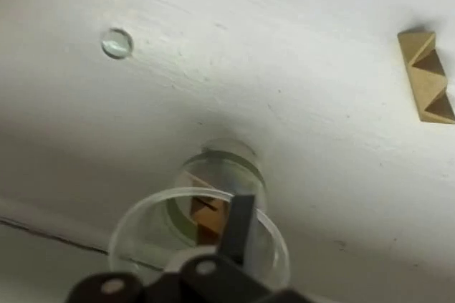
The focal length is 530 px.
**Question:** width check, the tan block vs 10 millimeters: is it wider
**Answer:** Yes

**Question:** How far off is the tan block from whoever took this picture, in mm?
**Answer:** Approximately 331 millimeters.

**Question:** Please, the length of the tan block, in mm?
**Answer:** around 65 millimeters

